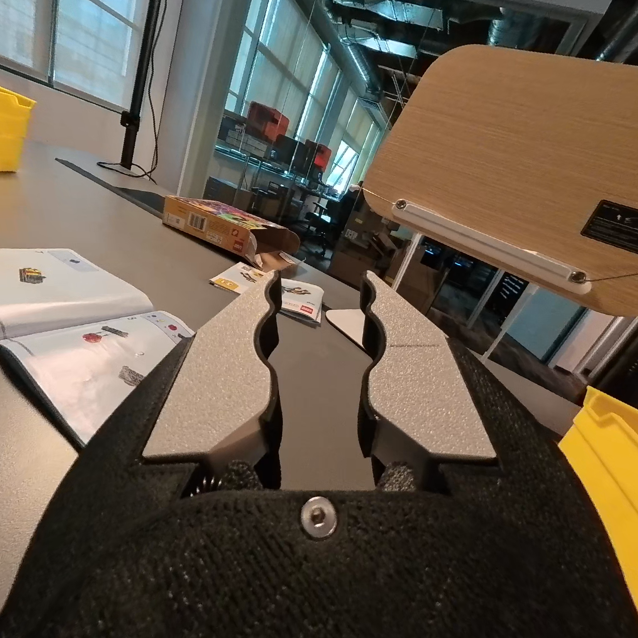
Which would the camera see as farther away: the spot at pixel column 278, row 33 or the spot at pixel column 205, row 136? Farther: the spot at pixel column 278, row 33
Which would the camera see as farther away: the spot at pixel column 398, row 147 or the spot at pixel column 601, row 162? Farther: the spot at pixel column 398, row 147
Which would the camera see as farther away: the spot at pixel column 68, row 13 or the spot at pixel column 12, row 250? Farther: the spot at pixel column 68, row 13
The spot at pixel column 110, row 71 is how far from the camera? That's 8.5 ft.
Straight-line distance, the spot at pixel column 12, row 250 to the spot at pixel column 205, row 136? roughly 12.1 ft
